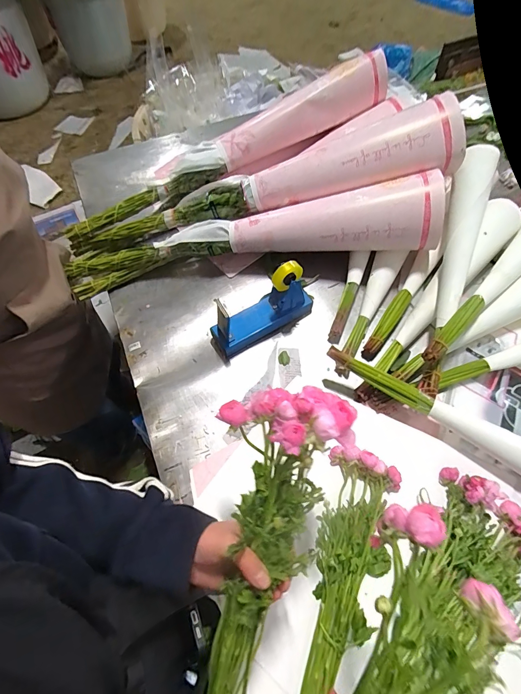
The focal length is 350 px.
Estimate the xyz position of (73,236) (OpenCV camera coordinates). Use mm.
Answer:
(-412, -243, 763)

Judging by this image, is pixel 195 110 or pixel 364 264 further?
pixel 195 110

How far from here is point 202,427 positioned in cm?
61.0

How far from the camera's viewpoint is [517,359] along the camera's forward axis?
2.010 feet

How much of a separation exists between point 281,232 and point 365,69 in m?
0.413

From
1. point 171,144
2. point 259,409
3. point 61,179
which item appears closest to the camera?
point 259,409

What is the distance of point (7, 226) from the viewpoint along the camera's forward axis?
0.551m

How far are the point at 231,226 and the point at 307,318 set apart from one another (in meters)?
0.242

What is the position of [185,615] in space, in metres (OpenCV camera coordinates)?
(-0.087, 0.314, 0.404)

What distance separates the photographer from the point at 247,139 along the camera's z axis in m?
0.755

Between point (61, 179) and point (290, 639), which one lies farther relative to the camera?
point (61, 179)

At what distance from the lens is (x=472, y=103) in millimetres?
1140

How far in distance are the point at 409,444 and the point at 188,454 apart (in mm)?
369

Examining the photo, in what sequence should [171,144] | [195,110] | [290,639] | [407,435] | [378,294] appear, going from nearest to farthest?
[290,639], [407,435], [378,294], [171,144], [195,110]

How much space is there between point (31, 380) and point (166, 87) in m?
1.461

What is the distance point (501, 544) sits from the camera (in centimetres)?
48.7

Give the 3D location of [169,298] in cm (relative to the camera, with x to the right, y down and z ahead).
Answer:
(-19.7, -10.5, 74.9)

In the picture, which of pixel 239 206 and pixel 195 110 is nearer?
pixel 239 206

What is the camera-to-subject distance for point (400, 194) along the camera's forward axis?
0.644 metres

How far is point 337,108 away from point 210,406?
71.1 cm

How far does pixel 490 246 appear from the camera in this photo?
27.97 inches

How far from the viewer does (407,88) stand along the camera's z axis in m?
1.166

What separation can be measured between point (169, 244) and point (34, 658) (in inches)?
25.83
